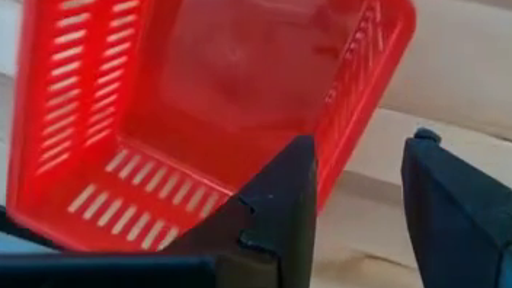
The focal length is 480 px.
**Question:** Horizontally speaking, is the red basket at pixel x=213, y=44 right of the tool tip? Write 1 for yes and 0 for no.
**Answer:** 0

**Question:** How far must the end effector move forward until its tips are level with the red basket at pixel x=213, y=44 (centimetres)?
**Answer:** 9.7

